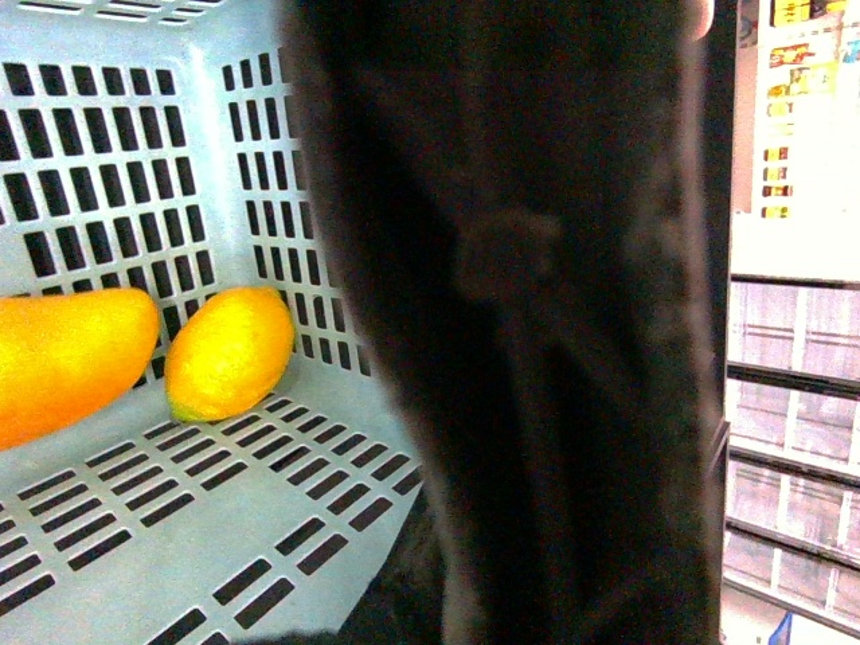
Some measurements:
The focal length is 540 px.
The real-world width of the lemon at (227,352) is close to 2.8 in.
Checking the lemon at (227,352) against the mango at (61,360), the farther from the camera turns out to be the lemon.
